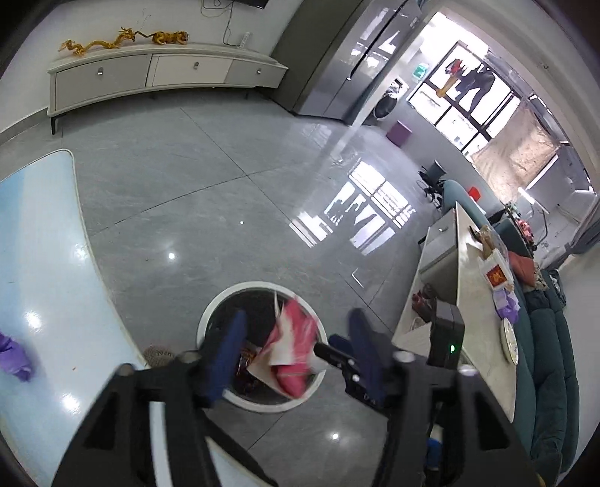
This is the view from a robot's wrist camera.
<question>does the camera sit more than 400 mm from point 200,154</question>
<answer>Yes.</answer>
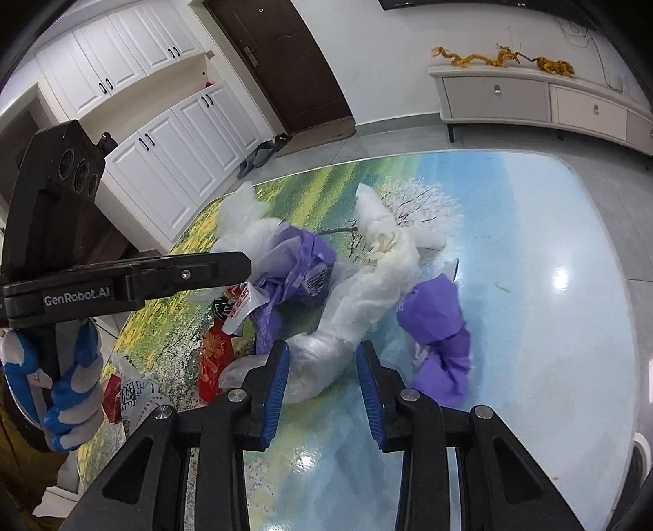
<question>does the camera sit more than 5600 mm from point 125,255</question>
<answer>No.</answer>
